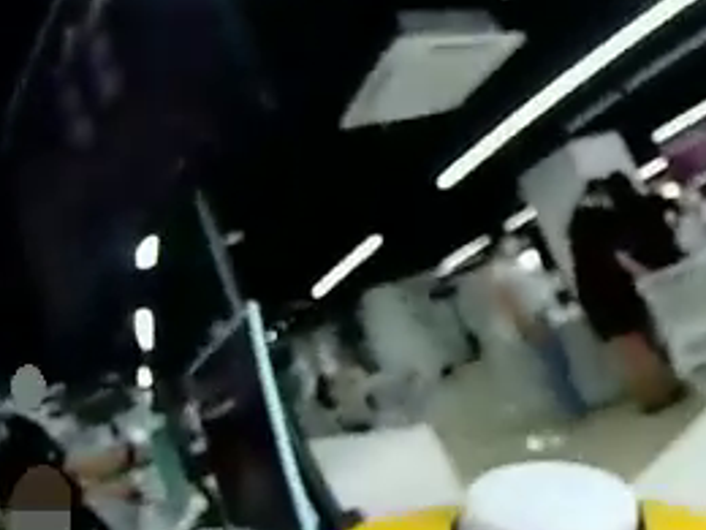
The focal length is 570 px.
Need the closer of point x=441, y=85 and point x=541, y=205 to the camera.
Point x=441, y=85, I think.
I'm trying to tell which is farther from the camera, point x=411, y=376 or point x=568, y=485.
point x=411, y=376
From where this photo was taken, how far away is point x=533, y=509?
About 0.3 ft from the camera.
